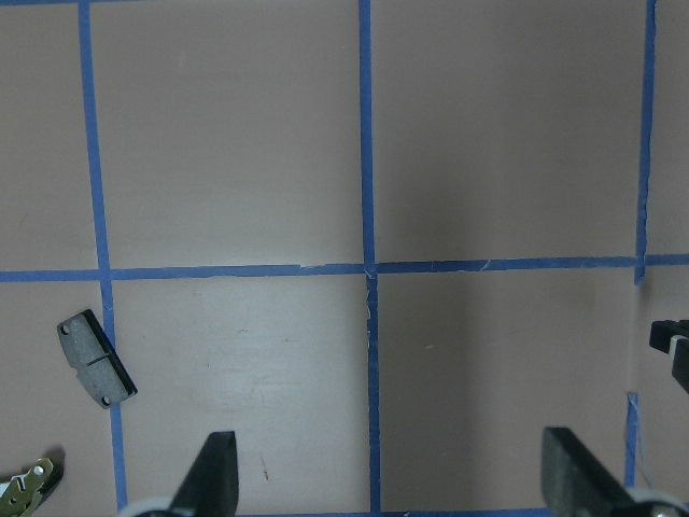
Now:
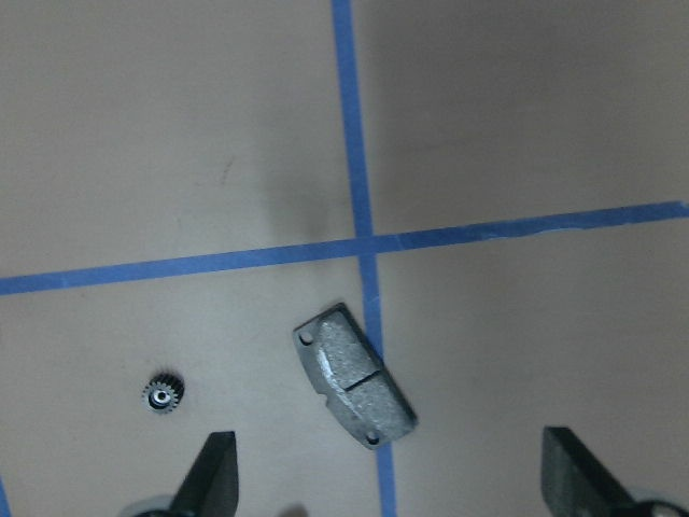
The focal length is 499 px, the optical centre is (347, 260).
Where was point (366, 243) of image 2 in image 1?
[104, 273]
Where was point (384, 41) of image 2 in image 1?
[117, 154]
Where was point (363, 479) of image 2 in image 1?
[100, 430]
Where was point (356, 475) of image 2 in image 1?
[95, 426]
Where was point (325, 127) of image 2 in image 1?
[81, 201]
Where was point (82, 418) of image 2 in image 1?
out of view
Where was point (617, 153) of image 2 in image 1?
[259, 230]
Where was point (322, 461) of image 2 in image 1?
[73, 414]
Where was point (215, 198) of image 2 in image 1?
[12, 238]
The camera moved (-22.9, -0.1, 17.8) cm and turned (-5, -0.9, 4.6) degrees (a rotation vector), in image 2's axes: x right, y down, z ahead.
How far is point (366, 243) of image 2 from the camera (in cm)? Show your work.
Match in image 1: (104, 273)
Lens distortion: small
Without the rotation = (104, 273) rotated by (5, 0.9, -4.6) degrees = (114, 249)
Parallax in x = 114 - 366 = -252 px
Pixels from centre = 114 - 347 = -233 px
Depth = (focal length * move right - pixels from centre * move ahead) / parallax = (499 * (-22.9) - (-233) * 17.8) / (-252) = (-11427.1 - (-4147.4)) / (-252) = -7279.7 / (-252) = 28.9 cm
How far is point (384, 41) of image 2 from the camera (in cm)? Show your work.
Match in image 1: (117, 154)
Lens distortion: small
Without the rotation = (117, 154) rotated by (5, 0.9, -4.6) degrees = (112, 127)
Parallax in x = 112 - 384 = -272 px
Pixels from centre = 112 - 347 = -235 px
Depth = (focal length * move right - pixels from centre * move ahead) / parallax = (499 * (-22.9) - (-235) * 17.8) / (-272) = (-11427.1 - (-4183)) / (-272) = -7244.1 / (-272) = 26.6 cm
